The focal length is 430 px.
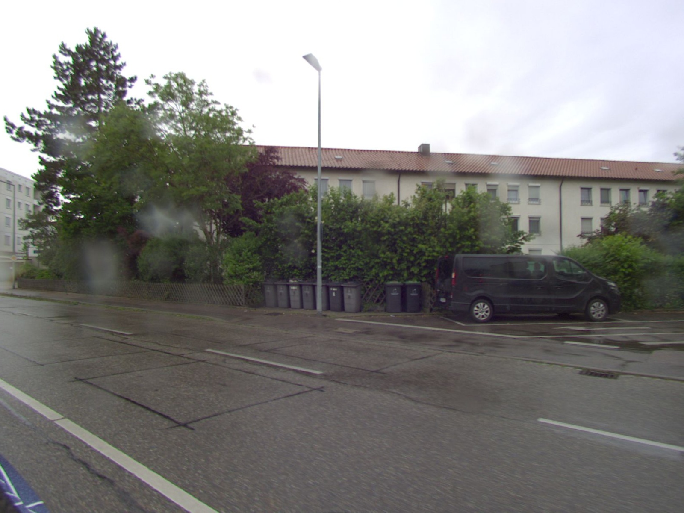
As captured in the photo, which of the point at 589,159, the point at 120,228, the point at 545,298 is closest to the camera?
the point at 545,298

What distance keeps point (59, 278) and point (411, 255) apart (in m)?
25.5

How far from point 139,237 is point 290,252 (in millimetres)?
9695

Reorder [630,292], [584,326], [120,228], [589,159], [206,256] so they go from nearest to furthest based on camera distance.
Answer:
1. [584,326]
2. [630,292]
3. [206,256]
4. [120,228]
5. [589,159]

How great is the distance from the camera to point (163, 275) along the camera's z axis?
65.9ft

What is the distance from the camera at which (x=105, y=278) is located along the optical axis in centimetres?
2408

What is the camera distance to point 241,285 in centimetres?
1625

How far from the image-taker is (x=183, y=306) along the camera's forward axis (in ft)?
56.9

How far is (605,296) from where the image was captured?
12.6m

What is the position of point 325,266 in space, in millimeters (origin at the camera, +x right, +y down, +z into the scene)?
(-590, 336, 15669)

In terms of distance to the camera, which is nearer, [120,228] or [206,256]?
[206,256]

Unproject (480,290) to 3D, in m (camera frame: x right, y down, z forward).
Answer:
(3.94, 0.94, 12.15)

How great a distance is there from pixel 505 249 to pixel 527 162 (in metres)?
28.8

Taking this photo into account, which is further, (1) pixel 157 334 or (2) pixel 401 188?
(2) pixel 401 188

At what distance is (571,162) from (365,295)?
34.6m

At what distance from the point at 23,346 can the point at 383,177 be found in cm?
2861

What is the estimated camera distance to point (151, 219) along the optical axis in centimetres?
2374

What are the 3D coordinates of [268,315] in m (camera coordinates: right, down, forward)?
(-2.48, 1.93, 14.32)

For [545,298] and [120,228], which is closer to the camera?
[545,298]

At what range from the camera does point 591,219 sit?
37.0m

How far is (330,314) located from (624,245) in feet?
35.0

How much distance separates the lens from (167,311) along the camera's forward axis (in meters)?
15.9

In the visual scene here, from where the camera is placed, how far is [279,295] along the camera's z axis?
1620 cm
